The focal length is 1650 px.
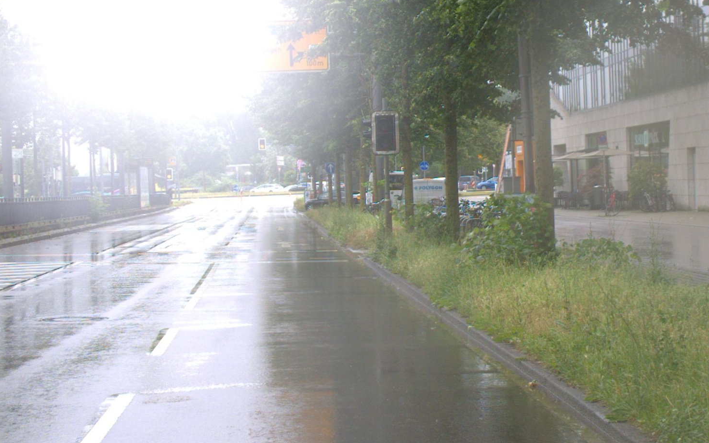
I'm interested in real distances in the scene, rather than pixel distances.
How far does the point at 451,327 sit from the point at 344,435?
1484 inches

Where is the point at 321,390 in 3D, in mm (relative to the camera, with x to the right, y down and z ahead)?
(-1114, 5639, 55553)

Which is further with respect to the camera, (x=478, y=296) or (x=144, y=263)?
(x=144, y=263)

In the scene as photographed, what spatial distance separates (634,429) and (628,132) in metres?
69.4

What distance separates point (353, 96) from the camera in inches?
2448

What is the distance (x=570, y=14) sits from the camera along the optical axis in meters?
23.0

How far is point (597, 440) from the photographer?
34.5 feet

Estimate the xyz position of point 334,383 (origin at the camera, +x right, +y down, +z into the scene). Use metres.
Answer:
(-0.67, 5.40, 55.65)

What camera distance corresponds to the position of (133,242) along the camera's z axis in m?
55.2

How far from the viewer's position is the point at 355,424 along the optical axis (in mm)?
55446

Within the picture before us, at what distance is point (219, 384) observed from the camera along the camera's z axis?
182 ft

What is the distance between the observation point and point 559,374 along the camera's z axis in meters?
12.6

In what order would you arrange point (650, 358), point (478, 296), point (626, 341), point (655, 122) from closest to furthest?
point (650, 358)
point (626, 341)
point (478, 296)
point (655, 122)

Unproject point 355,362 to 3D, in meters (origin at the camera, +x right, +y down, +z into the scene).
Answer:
(0.05, 4.69, 55.51)

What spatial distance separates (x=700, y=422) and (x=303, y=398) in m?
47.2

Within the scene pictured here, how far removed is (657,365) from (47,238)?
4083 centimetres

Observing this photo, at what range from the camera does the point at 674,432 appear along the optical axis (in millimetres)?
8876

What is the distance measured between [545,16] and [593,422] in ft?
36.8

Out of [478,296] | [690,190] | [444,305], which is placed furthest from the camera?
[690,190]

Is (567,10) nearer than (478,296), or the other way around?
(478,296)

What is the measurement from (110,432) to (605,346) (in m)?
3.95

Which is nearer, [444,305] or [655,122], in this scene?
[444,305]

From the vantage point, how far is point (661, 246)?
1721cm
